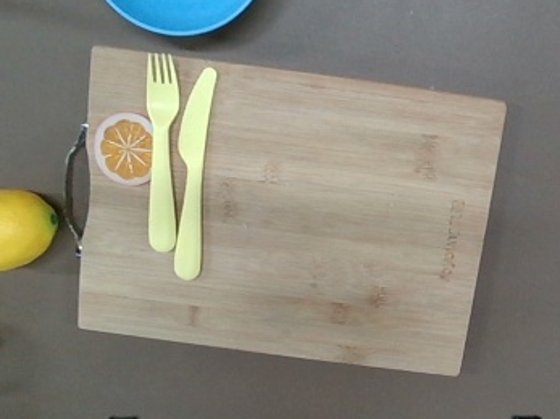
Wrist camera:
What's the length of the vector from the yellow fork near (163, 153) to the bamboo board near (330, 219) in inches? It's about 5.6 inches.
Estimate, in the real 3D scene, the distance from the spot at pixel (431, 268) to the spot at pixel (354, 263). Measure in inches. Estimated: 2.5 inches.
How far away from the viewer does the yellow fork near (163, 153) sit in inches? Looks like 20.1 inches.
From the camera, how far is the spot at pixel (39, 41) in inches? Looks like 20.7 inches.
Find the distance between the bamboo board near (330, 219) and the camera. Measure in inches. Looks like 20.1 inches.
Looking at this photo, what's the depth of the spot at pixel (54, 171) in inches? I'd estimate 21.5 inches.
